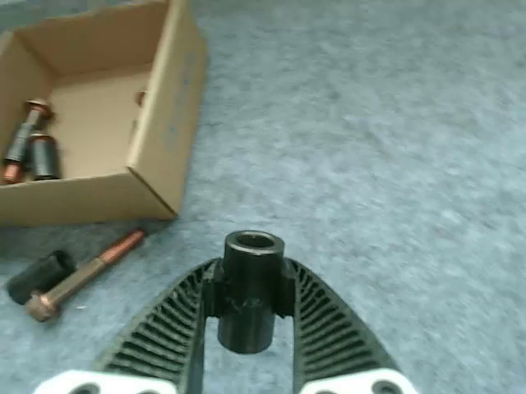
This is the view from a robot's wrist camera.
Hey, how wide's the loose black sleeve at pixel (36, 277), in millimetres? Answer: approx. 19 millimetres
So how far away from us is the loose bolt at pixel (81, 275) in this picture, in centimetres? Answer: approx. 21.6 centimetres
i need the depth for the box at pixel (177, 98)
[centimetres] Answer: approx. 23.8 centimetres
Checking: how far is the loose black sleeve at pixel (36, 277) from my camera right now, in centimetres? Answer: approx. 21.6 centimetres
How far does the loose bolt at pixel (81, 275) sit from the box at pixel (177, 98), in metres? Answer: approx. 0.122 metres
